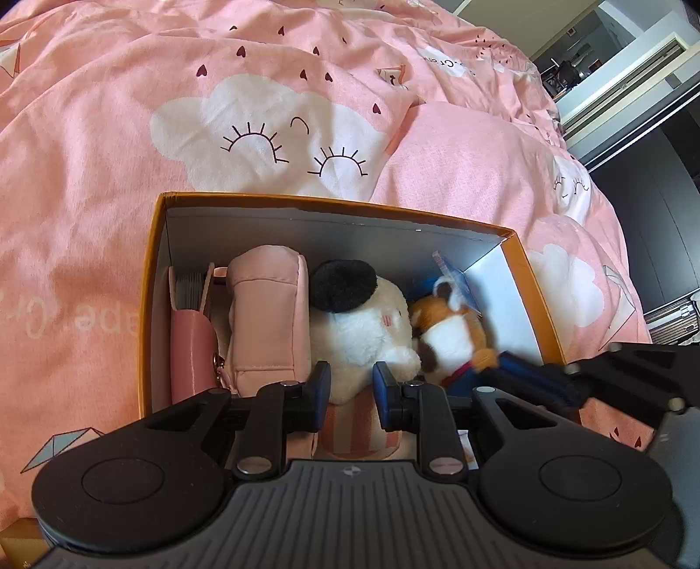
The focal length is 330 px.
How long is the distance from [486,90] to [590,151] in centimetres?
140.8

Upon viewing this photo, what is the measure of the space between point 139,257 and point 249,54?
21.9cm

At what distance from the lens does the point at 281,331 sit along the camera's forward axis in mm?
141

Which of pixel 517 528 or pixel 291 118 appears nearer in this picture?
pixel 517 528

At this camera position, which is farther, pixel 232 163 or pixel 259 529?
pixel 232 163

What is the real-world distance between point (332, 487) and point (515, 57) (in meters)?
1.283

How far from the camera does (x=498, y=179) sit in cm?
29.9

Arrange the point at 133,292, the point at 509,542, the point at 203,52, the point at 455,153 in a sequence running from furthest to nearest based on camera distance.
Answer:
the point at 455,153 → the point at 203,52 → the point at 133,292 → the point at 509,542

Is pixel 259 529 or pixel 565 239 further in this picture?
pixel 565 239

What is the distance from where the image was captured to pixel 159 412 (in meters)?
0.076

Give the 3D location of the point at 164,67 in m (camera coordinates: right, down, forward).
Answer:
(-0.160, -0.194, 0.197)

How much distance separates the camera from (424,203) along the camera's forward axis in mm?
303

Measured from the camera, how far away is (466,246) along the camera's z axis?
20.7 cm

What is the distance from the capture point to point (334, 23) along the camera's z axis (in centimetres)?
36.0

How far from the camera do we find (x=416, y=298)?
23.3 cm

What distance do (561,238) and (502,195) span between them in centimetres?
8.9

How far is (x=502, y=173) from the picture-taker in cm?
30.3

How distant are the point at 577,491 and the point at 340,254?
157 millimetres

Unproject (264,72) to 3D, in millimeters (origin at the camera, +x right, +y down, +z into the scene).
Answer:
(-82, -210, 253)

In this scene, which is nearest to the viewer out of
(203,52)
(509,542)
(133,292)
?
(509,542)

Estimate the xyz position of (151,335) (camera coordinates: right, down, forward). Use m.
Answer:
(-0.072, 0.015, 0.103)

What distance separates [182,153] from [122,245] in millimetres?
83

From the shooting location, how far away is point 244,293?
13.9 cm
